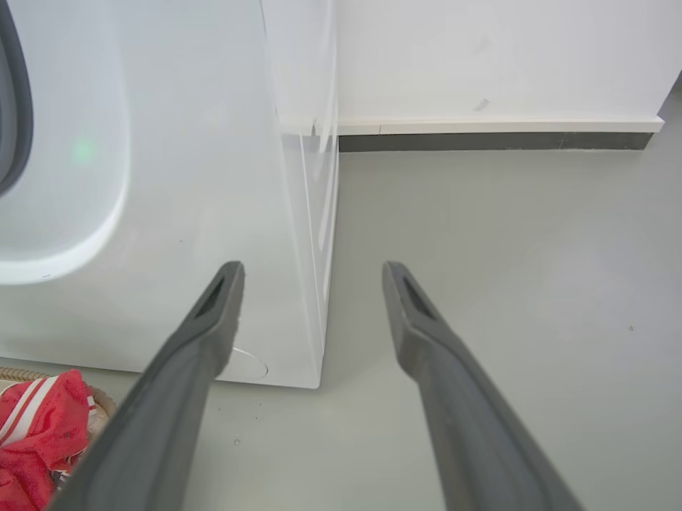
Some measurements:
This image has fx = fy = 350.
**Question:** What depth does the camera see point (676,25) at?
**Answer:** 650 mm

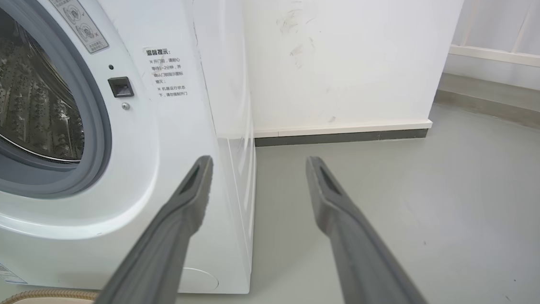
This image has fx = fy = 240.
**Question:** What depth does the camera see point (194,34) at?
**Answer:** 210 mm

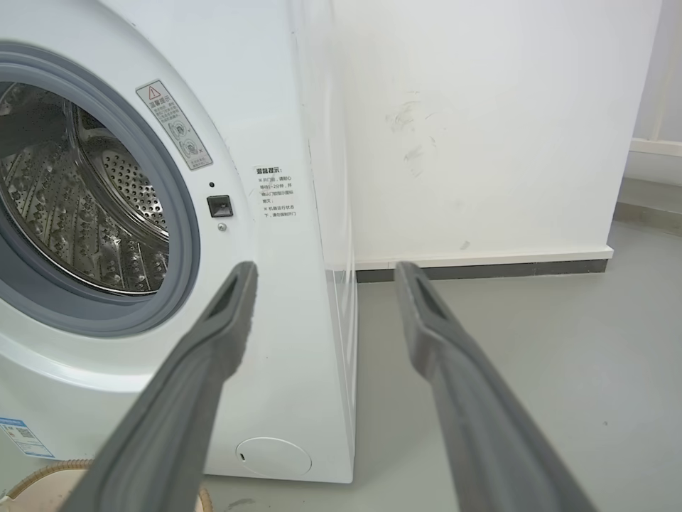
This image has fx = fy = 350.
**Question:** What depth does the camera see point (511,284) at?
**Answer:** 1001 mm

